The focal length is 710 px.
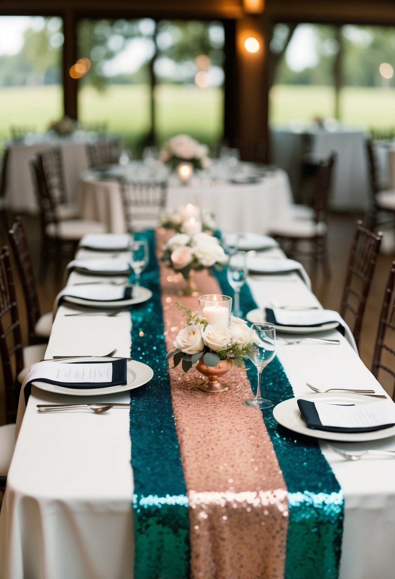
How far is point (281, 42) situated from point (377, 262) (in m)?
4.79

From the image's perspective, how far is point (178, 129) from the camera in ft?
34.2

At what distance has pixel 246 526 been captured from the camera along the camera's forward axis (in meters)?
1.40

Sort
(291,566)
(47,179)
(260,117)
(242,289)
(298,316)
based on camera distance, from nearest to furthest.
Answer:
(291,566) < (298,316) < (242,289) < (47,179) < (260,117)

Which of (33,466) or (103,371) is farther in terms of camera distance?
(103,371)

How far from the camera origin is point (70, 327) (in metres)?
2.41

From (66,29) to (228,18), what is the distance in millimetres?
2174

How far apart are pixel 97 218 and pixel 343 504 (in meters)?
4.92

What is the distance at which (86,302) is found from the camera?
2604 mm

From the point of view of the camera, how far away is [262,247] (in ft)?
11.6

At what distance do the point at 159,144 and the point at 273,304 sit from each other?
814 cm

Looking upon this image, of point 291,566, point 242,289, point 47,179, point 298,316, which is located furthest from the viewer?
point 47,179

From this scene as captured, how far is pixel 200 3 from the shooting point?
9.38 meters

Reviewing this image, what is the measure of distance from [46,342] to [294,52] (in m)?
8.15

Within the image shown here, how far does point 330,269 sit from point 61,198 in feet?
8.87

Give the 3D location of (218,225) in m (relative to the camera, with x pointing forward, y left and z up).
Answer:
(5.74, -0.17, 0.51)

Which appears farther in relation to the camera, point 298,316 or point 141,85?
point 141,85

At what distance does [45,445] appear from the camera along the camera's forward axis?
5.17ft

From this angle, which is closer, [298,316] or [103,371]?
[103,371]

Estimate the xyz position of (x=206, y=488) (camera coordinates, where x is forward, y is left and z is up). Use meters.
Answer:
(1.41, -0.02, -0.40)

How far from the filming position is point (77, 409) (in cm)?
175

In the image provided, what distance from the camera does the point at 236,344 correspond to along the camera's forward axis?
70.1 inches

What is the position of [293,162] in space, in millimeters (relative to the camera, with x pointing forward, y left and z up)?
(10031, -1352, 1792)
